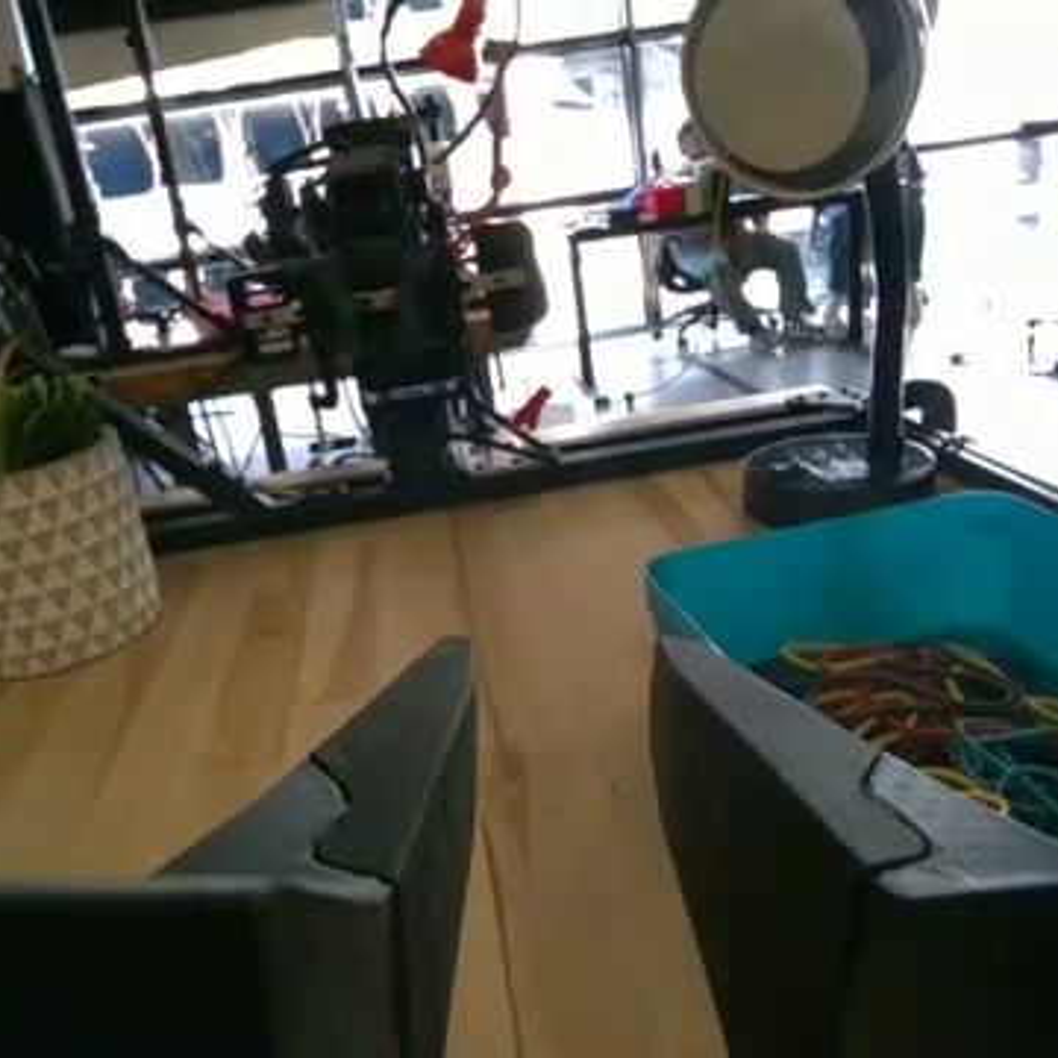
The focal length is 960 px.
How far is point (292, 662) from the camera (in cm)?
54.4
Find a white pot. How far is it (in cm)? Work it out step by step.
Pixel: (27, 542)
Endpoints: (11, 478), (59, 669)
Span in the image = √((59 − 11)² + (669 − 478)²) = 197 px
Real span ≈ 11.9 cm
Depth = focal length × real span ÷ span in the image = 960 × 11.9 ÷ 197 = 58.0 cm
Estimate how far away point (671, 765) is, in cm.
9.7
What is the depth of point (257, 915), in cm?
3.5
